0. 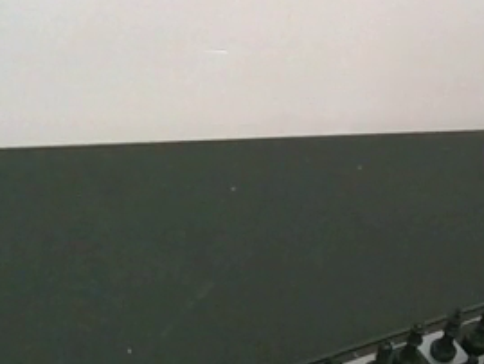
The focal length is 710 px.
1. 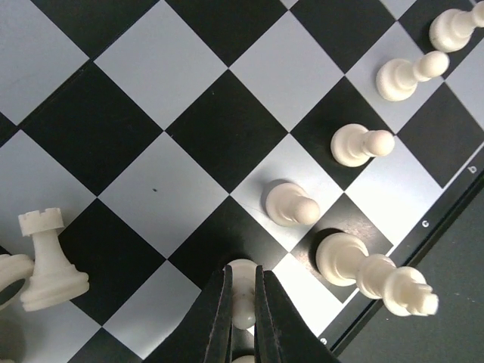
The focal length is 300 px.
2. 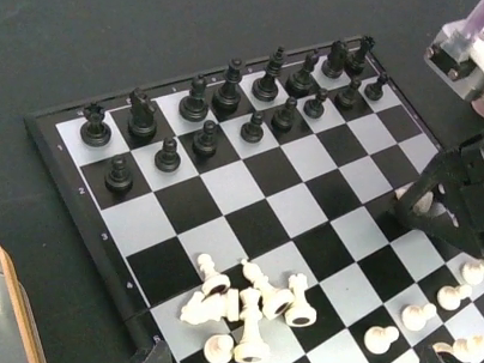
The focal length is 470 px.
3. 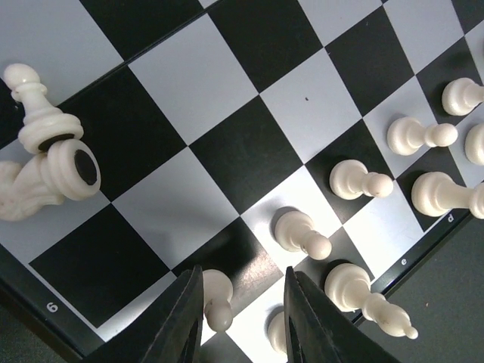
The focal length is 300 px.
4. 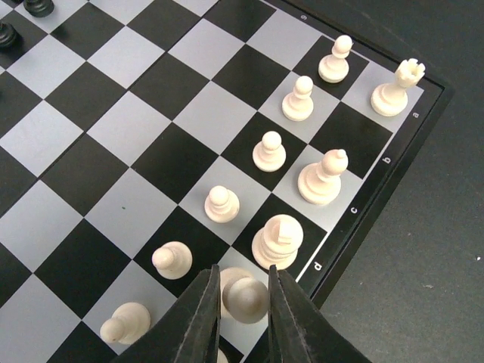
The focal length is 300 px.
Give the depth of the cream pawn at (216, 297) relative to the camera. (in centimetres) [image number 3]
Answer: 10.2 centimeters
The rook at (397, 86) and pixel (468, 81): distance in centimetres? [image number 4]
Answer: 7.4 centimeters
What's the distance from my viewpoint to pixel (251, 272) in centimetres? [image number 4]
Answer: 13.0 centimeters
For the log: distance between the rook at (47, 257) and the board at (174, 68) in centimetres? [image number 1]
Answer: 7.2 centimeters
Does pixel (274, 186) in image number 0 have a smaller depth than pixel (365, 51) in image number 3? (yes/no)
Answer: no
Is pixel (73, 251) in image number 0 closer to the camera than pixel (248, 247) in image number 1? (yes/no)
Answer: no
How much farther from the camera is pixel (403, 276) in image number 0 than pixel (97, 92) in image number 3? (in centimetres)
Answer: 49.0 centimeters
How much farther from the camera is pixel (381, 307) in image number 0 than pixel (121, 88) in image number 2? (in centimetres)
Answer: 20.4 centimeters
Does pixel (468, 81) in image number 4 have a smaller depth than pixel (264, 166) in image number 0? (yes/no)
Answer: yes
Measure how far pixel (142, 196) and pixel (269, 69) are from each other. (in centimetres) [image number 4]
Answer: 9.6 centimeters
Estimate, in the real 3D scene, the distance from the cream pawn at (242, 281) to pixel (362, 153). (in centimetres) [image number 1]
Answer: 6.0 centimeters
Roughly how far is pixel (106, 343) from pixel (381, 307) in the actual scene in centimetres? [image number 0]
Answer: 20.9 centimeters
